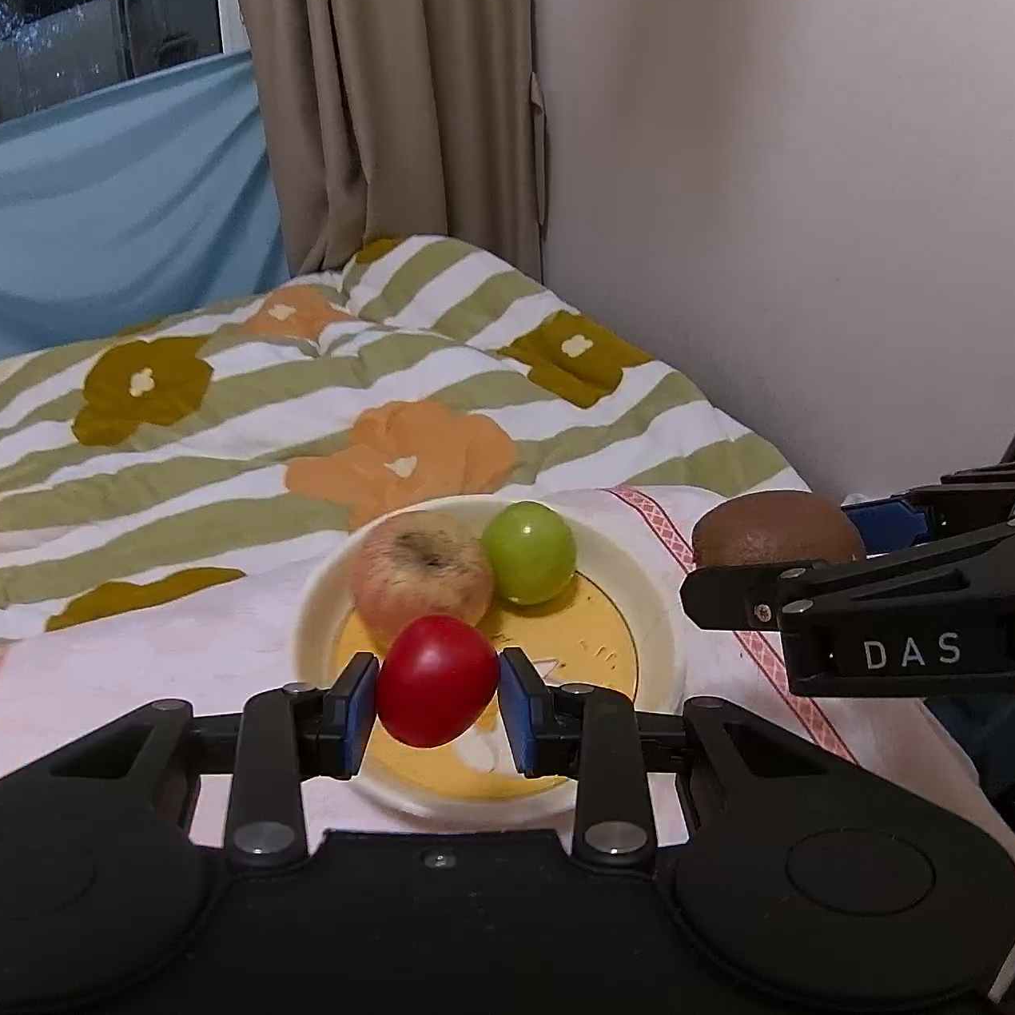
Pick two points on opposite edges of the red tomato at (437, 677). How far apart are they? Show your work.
True span ≈ 3.3 cm
Endpoints: (405, 743), (465, 624)
Span in pixels = √((465 − 405)² + (743 − 624)²) = 133 px
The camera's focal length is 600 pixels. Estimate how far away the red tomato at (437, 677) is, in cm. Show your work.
Depth = focal length × true span ÷ span in pixels = 600 × 3.3 ÷ 133 = 14.9 cm
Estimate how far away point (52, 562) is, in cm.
64.0
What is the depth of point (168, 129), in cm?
102.7
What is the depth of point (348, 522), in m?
0.661
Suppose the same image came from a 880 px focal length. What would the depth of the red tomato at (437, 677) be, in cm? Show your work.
Depth = focal length × true span ÷ span in pixels = 880 × 3.3 ÷ 133 = 21.8 cm
